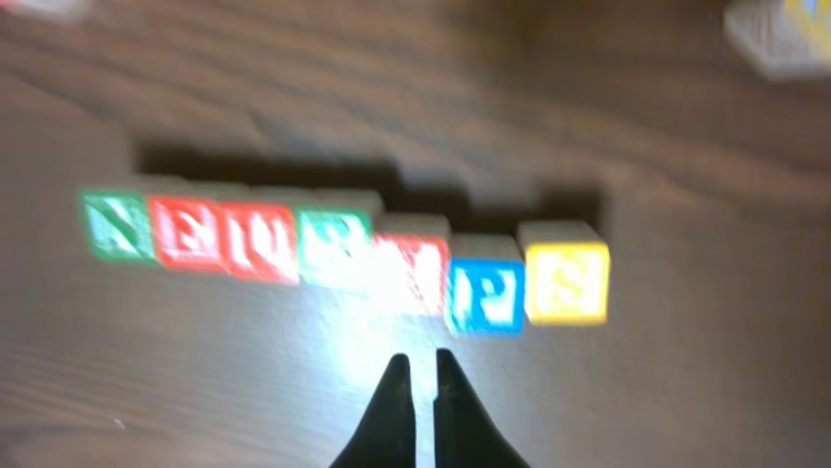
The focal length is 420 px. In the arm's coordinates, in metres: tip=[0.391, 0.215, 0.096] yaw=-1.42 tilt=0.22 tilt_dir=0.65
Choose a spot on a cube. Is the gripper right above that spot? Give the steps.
Cube: pixel (566, 251)
Spot straight below the gripper: (432, 278)
Offset right in the image ≈ 0.049 m
Offset up in the image ≈ 0.013 m
Image right, in the arm's axes = (cos(yaw), sin(yaw)) = (cos(-1.42), sin(-1.42)) = (0.150, -0.989)
Image up, in the arm's axes = (-sin(yaw), cos(yaw)) = (0.989, 0.150)
Move = offset right × image right + offset up × image up = 0.049 × (0.150, -0.989) + 0.013 × (0.989, 0.150) = (0.020, -0.047) m
Goal = tip + move = (0.391, 0.215) + (0.020, -0.047) = (0.411, 0.168) m
Length of the move = √(0.020² + (-0.047)²) = 0.051 m
Lined up (within 0.02 m)? 0.051 ≥ 0.02, so no
